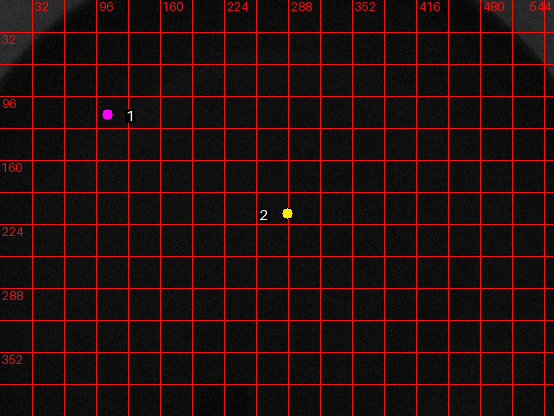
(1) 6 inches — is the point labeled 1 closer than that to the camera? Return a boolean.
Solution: False
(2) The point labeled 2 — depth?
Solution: Its depth is about 15.3 inches.
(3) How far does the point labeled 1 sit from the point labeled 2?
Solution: Around 3.2 inches.
